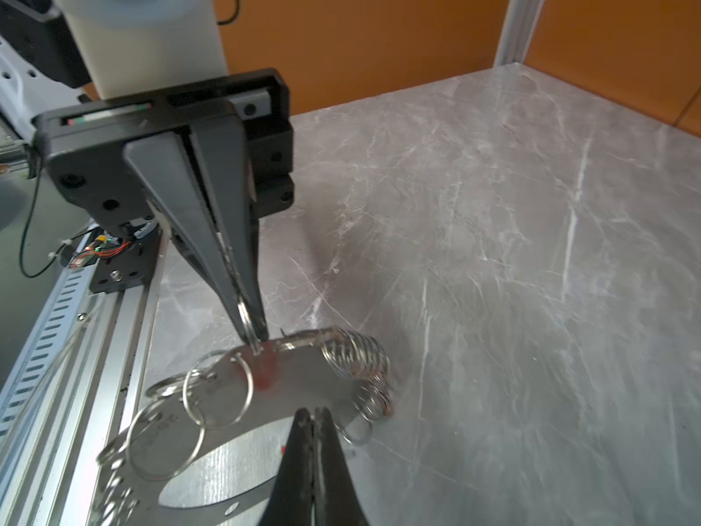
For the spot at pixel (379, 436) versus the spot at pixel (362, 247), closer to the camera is the spot at pixel (379, 436).
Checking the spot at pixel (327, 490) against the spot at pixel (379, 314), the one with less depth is the spot at pixel (327, 490).
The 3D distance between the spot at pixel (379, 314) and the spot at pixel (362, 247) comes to 83 millimeters.
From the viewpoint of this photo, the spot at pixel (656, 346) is 263 millimeters away.
